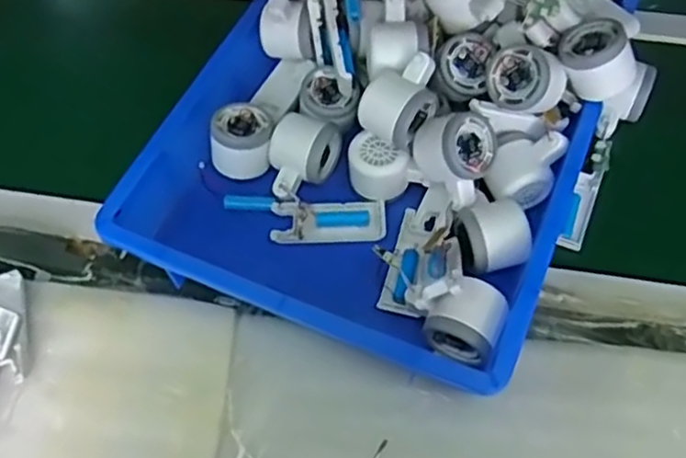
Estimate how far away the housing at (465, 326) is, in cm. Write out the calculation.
Opposite edges: (482, 280), (447, 357)
True span: about 6.9 cm
Span in the image = sqrt((482 - 447)^2 + (357 - 280)^2) = 85 px
Focal length: about 690 px
Distance = focal length * true span / span in the image = 690 * 6.9 / 85 = 56.0 cm
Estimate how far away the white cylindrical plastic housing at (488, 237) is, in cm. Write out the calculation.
Opposite edges: (454, 234), (531, 234)
True span: about 6.7 cm
Span in the image = 531 - 454 = 77 px
Distance = focal length * true span / span in the image = 690 * 6.7 / 77 = 60.0 cm
